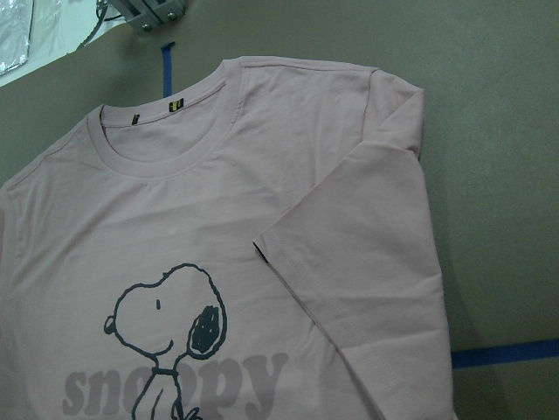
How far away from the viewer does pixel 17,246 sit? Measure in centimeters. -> That's 43.1 centimeters.
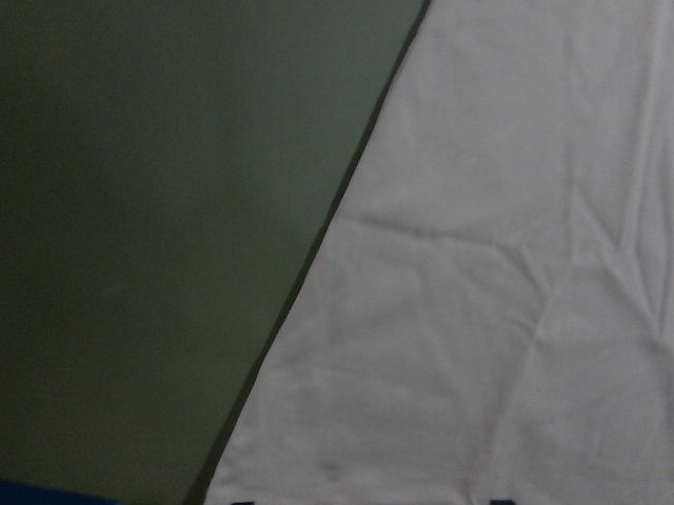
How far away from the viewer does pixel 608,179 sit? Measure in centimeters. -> That's 27.4 centimeters.
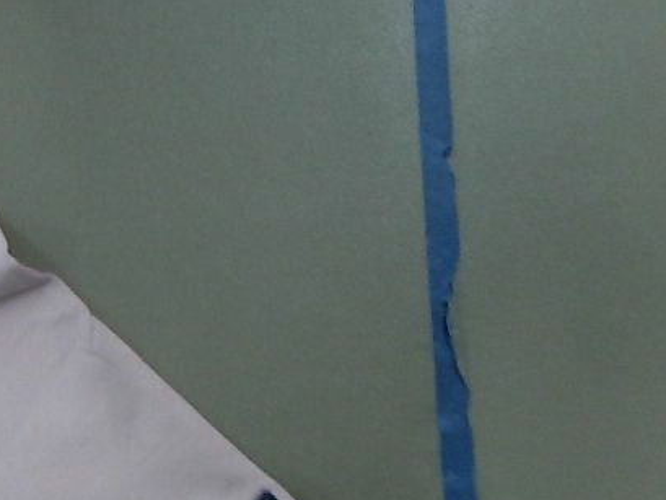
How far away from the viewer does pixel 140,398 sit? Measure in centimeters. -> That's 23.1 centimeters.
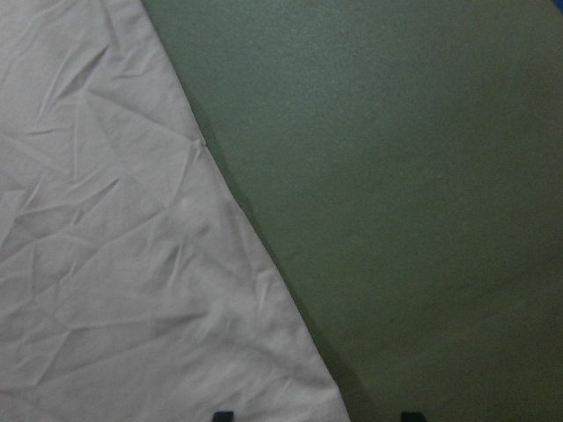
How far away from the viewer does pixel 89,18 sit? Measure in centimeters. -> That's 22.3 centimeters.
